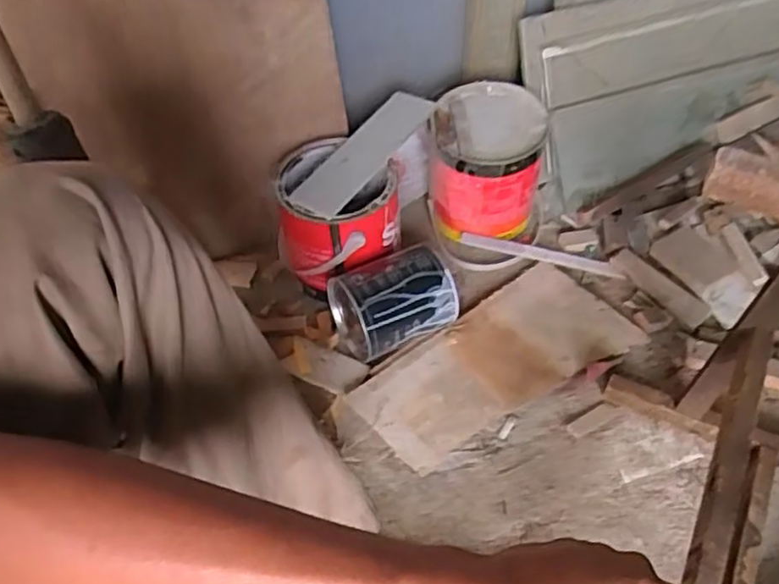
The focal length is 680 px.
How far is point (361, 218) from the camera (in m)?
0.80
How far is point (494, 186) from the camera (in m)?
0.84
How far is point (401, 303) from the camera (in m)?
0.78
